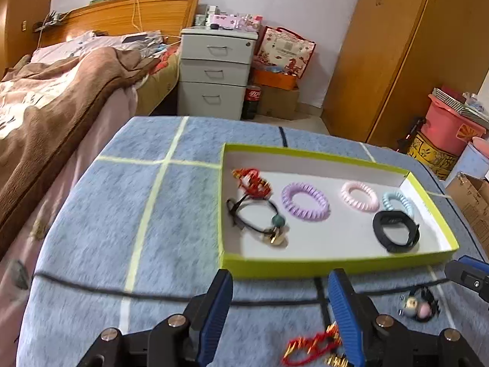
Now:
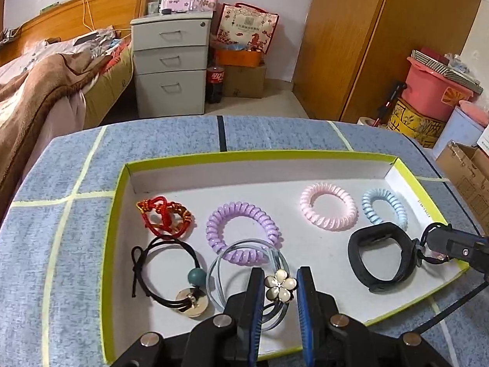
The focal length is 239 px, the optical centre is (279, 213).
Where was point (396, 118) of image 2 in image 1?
[414, 150]
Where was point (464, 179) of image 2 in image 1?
[469, 206]
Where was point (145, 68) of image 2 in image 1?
[189, 76]
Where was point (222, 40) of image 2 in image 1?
[261, 61]
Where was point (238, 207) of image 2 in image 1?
[302, 186]
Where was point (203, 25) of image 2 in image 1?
[248, 45]
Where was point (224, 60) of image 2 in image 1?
[261, 79]
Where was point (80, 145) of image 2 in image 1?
[165, 126]
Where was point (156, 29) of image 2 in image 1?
[204, 41]
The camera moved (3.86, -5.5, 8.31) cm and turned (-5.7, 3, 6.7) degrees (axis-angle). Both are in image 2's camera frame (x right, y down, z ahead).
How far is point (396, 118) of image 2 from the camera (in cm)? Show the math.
Match in image 1: (414, 150)
Lens distortion: too large to triangulate
Depth by eye ≈ 92.9 cm
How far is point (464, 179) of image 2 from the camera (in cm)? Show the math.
Match in image 1: (469, 206)
Lens distortion: too large to triangulate
Depth by eye ≈ 53.6 cm
